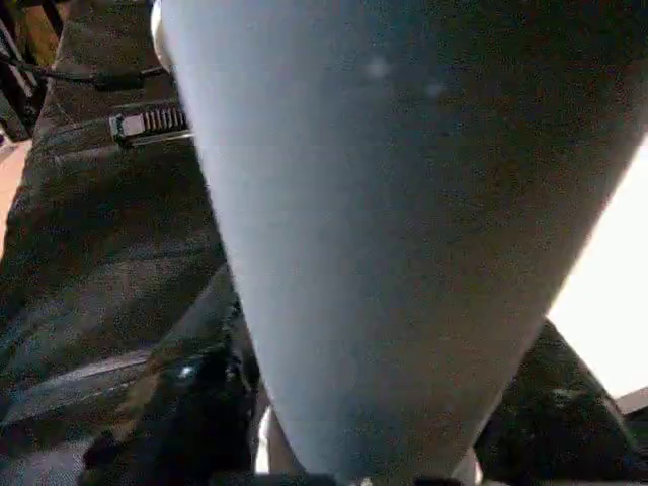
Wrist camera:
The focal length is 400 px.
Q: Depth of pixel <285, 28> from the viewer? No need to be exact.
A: 3 cm
